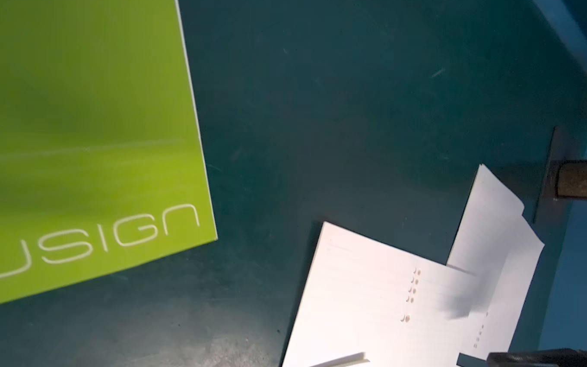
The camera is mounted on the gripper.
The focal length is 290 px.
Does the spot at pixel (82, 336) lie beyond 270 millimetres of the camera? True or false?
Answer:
False
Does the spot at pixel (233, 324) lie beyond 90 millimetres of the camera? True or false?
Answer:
True
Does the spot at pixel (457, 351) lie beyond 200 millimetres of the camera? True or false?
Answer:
True
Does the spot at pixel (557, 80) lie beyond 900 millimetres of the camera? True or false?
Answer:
False
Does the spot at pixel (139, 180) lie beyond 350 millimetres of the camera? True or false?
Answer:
False
